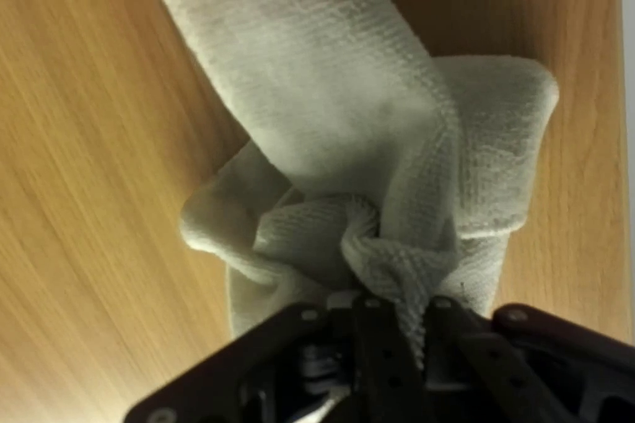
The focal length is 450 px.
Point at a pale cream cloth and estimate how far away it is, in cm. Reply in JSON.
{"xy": [348, 118], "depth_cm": 15.0}
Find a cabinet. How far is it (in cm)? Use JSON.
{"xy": [51, 236], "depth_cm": 21.6}
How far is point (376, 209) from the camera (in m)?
0.152
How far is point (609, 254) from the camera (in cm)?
19.8
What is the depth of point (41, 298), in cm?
23.5
